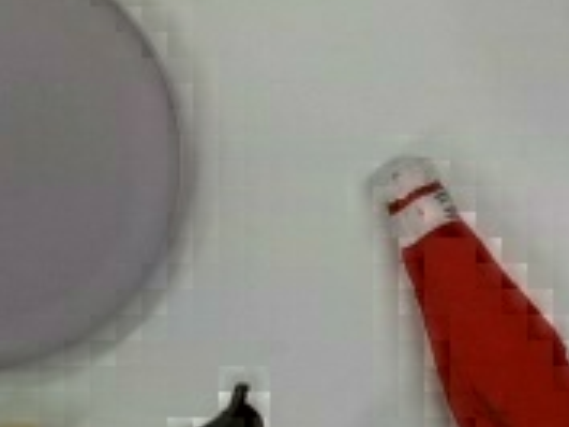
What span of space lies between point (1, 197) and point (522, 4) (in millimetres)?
304

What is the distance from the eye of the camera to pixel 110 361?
0.556 meters

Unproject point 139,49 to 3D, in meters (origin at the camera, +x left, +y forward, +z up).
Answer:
(0.078, 0.538, 0.088)

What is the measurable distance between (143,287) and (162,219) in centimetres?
4.0

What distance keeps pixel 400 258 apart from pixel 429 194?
4.0cm

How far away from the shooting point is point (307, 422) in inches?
22.03

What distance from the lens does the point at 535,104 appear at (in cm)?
55.9

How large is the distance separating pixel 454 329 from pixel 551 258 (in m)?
0.076

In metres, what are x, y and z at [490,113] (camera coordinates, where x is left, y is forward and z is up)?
(-0.116, 0.558, 0.056)

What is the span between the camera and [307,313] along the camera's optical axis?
55.8cm

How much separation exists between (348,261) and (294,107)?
0.092 m

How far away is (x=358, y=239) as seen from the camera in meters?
0.557

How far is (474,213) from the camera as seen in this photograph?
560mm

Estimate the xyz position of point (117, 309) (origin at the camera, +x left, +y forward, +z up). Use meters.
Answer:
(0.093, 0.548, -0.054)

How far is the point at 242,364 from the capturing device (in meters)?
0.559

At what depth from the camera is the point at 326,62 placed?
55.4cm

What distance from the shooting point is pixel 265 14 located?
55.2 cm

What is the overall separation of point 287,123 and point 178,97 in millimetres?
62
